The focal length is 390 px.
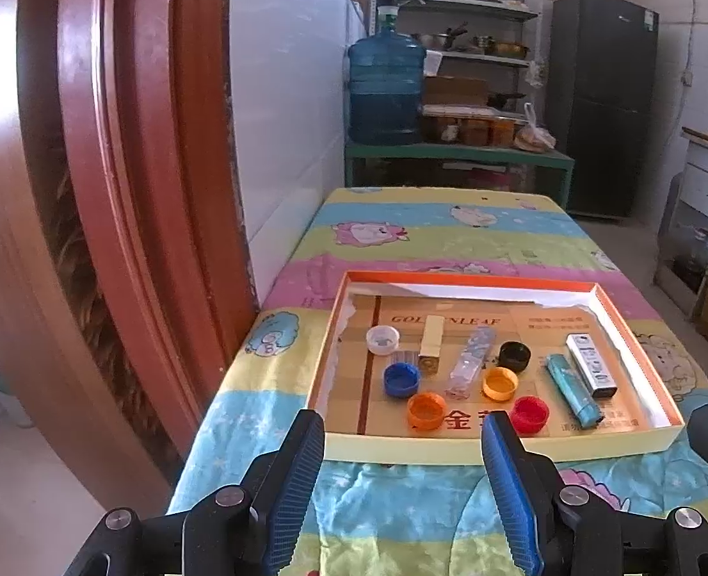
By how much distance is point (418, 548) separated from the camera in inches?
8.05

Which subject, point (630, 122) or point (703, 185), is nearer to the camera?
point (703, 185)

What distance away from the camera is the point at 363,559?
0.20 meters

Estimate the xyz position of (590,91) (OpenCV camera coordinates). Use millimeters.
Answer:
(1307, -1170, 1776)

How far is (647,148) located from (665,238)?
1.01 metres

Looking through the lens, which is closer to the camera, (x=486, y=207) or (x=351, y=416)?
(x=351, y=416)

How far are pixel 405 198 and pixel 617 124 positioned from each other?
77.66 inches

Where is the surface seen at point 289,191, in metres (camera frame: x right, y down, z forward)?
(-0.101, -0.147, 0.588)

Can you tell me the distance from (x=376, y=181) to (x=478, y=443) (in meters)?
1.94

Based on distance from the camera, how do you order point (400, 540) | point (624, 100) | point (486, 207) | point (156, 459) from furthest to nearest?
point (624, 100) → point (486, 207) → point (156, 459) → point (400, 540)

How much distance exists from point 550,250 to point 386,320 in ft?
1.07

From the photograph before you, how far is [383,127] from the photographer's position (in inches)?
50.85

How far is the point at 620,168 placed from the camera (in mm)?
1986

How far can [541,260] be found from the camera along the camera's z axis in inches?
20.97

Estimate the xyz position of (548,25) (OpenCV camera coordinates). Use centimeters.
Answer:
(114.2, -169.8, 186.8)

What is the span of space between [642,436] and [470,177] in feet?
6.19

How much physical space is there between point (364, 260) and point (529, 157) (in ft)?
3.25

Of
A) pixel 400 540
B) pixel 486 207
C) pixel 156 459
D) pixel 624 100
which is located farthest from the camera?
pixel 624 100

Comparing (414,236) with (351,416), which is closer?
(351,416)

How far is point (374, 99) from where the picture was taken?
125.0 cm

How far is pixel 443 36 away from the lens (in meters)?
1.95

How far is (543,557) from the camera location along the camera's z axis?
0.185ft

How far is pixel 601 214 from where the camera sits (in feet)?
7.04
